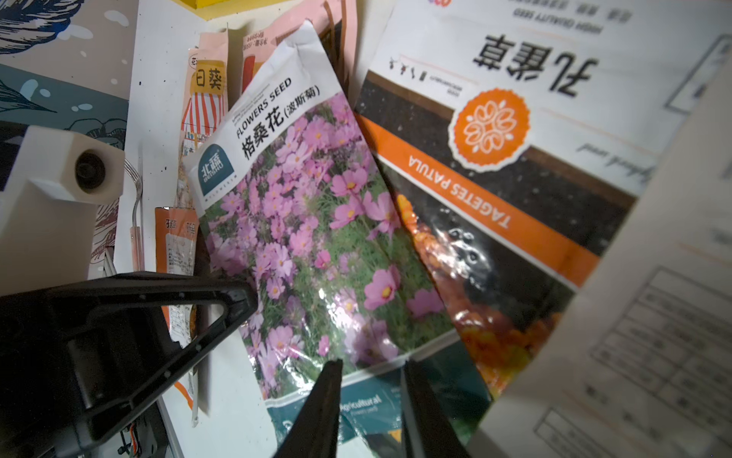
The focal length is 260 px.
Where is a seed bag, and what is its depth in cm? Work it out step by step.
Position in the image: (301, 224)
Endpoints: (234, 105), (390, 430)
Size in pixels = √((390 − 234)² + (430 − 105)²) = 361 px
Physical size ≈ 16.8 cm
Distance from the camera = focal length × physical size ÷ size in pixels = 260 × 16.8 ÷ 361 = 12.1 cm
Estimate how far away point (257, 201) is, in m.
0.132
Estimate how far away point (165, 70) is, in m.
0.296
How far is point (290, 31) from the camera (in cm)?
14.3
